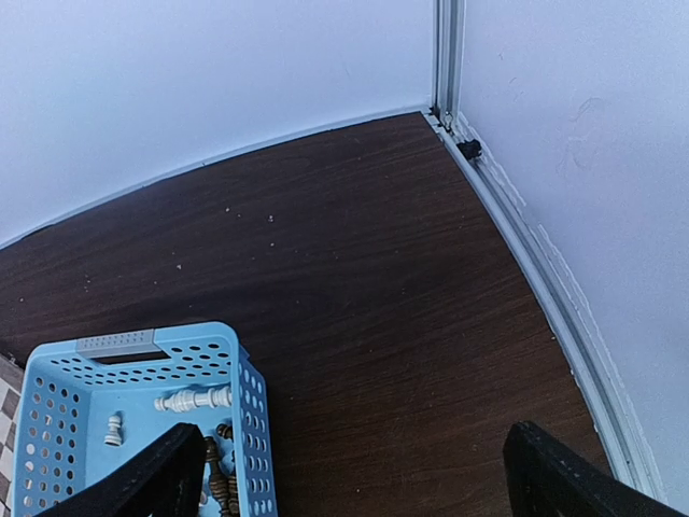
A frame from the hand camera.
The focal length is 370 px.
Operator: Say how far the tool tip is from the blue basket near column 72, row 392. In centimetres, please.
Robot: 33.1
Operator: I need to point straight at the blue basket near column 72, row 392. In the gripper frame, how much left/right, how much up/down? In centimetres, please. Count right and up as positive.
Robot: [-27.0, -14.1]
